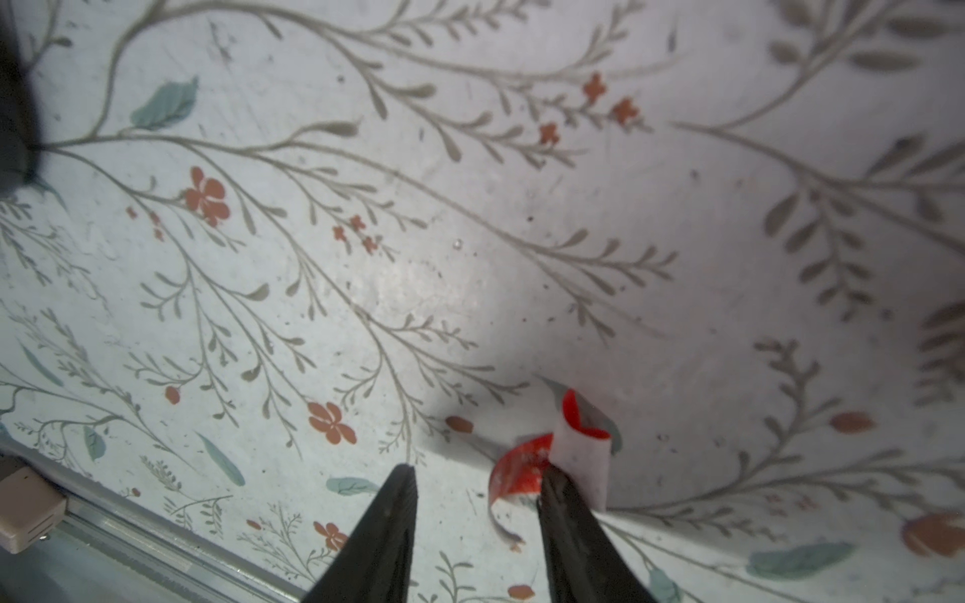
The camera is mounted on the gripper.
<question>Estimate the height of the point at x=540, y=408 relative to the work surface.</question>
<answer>0.0 centimetres</answer>
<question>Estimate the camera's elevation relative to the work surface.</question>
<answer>7.2 centimetres</answer>
